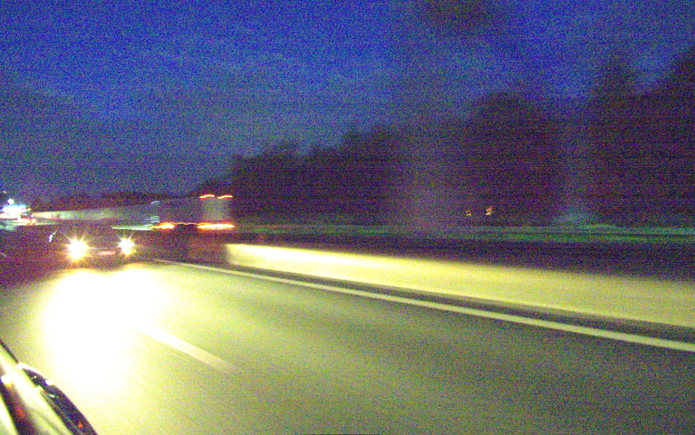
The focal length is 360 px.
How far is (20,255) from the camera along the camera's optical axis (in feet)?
59.7

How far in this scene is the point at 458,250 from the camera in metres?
7.19

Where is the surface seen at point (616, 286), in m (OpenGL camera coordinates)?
(4.15, -1.03, -5.46)

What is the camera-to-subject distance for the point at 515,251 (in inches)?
263

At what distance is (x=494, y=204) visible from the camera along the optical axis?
3100 cm

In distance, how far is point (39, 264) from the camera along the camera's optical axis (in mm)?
13465

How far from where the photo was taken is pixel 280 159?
58.1m

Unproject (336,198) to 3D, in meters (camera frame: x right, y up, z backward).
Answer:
(-0.59, 2.00, -41.05)

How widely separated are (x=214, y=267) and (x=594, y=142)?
26.4 meters

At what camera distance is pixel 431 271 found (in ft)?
24.7

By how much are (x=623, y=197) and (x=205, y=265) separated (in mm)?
26369

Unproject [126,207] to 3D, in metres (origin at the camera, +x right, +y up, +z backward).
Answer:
(-46.77, 1.74, -78.43)

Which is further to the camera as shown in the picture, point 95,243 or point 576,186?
point 576,186

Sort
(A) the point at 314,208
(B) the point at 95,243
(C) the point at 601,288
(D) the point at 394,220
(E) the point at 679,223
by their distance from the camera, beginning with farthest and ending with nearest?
1. (A) the point at 314,208
2. (D) the point at 394,220
3. (E) the point at 679,223
4. (B) the point at 95,243
5. (C) the point at 601,288

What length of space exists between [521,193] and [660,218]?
9.59 m

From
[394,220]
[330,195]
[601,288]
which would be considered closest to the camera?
[601,288]

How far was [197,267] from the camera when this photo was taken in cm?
1147

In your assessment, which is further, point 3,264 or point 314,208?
point 314,208

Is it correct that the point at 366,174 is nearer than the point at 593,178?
No

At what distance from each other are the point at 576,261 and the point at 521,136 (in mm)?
33296

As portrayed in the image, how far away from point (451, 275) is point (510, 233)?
21522mm

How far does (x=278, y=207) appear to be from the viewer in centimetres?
5046

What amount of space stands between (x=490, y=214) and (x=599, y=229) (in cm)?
988
